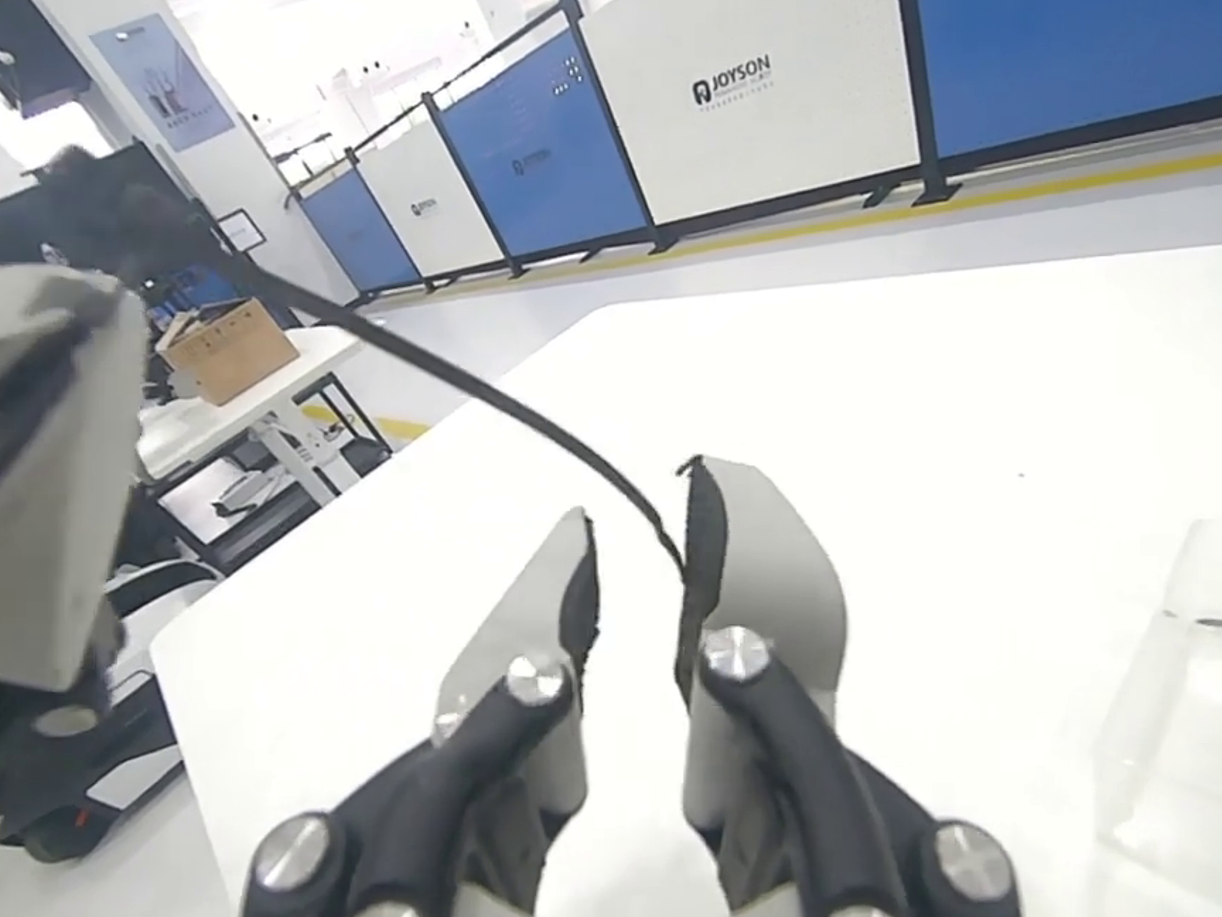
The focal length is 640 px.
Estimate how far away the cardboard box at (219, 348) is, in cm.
138.6
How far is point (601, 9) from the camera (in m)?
2.517
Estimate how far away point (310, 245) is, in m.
4.157
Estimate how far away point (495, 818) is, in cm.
7.3
